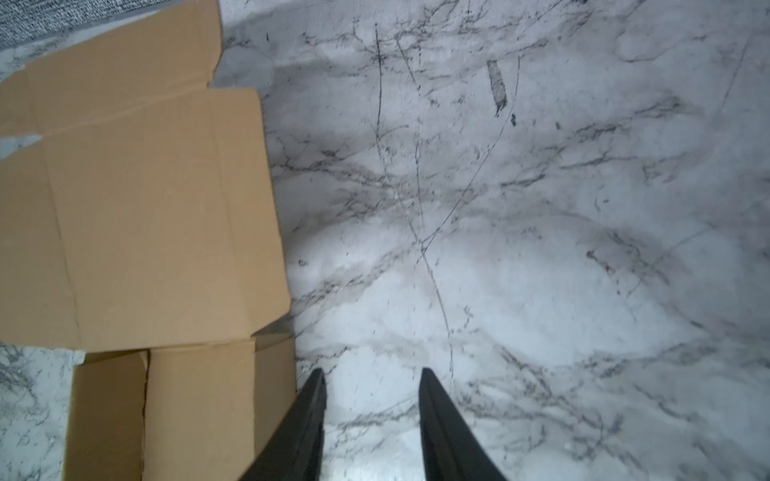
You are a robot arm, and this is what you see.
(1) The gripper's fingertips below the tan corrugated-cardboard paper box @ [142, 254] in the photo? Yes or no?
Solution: Yes.
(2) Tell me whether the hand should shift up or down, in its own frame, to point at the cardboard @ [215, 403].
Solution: Down.
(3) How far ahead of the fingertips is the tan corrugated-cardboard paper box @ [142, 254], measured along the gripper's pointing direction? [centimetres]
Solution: 9.2cm.
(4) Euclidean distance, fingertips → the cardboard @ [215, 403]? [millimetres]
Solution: 207mm.
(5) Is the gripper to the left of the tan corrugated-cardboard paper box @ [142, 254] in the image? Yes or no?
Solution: No.
